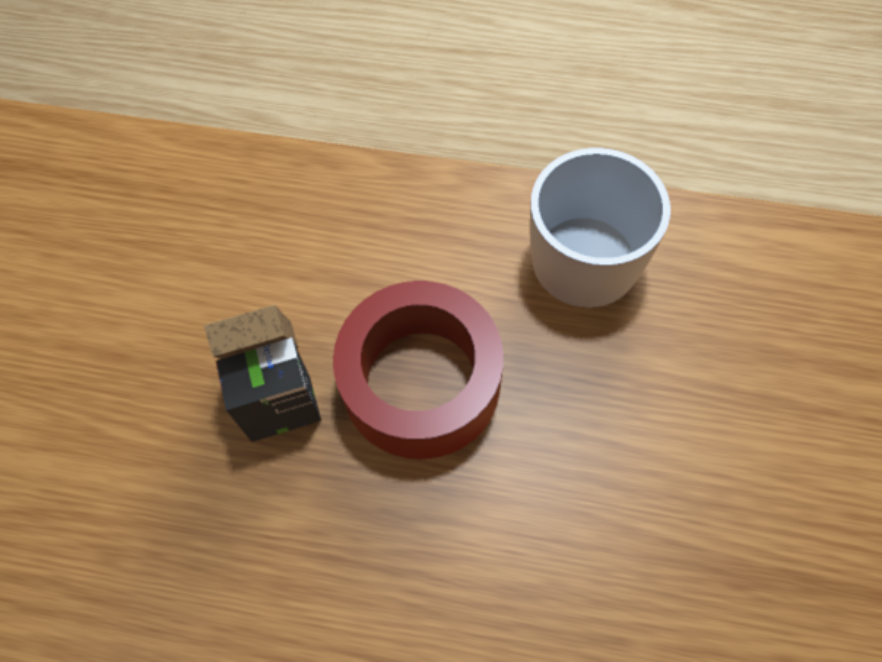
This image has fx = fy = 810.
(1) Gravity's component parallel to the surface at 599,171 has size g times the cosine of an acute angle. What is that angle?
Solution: 3 deg
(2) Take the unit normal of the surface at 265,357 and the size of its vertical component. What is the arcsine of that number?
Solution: 90 deg
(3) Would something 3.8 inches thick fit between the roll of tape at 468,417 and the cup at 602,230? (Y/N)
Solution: N
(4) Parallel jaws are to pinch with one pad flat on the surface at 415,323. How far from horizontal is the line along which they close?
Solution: 0 deg
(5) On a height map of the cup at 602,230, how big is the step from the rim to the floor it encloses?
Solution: 2.9 inches
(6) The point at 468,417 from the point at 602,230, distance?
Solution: 7.9 inches
